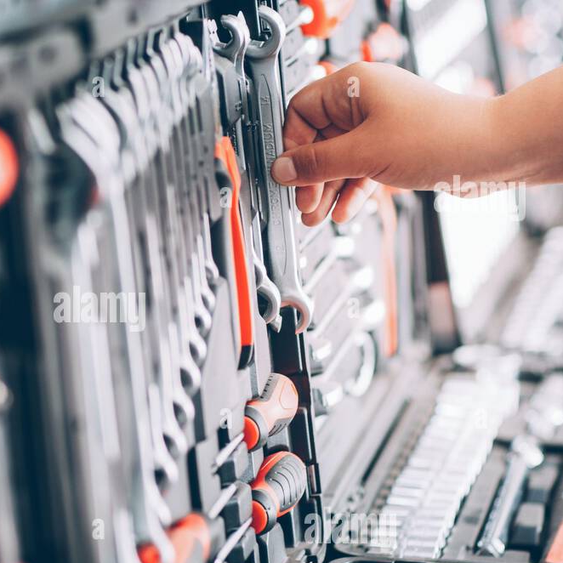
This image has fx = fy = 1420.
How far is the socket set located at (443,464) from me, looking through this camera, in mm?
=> 1047 mm
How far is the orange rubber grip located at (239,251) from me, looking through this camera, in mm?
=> 824 mm
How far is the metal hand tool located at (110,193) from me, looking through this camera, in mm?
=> 682 mm
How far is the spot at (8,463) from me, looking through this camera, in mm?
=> 659 mm
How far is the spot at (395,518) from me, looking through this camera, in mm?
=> 975 mm
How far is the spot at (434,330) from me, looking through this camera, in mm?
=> 1296 mm
